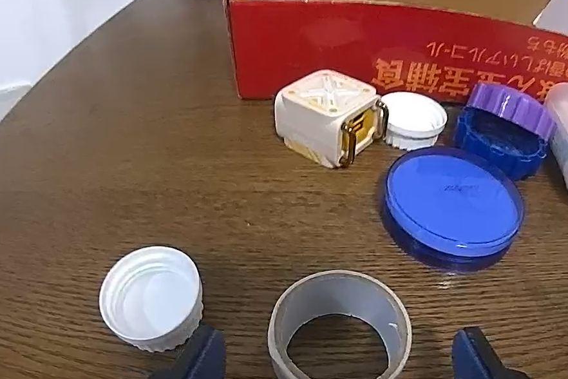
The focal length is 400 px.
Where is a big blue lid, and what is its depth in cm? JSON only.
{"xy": [453, 209], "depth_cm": 16.7}
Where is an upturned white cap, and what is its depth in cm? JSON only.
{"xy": [151, 309], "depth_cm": 12.7}
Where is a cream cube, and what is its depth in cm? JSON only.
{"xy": [328, 118], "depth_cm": 18.1}
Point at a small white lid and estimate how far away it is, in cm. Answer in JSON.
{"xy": [415, 122], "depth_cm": 20.8}
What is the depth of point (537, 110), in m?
0.19
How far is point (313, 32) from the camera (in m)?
0.21
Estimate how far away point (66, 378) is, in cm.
12.0
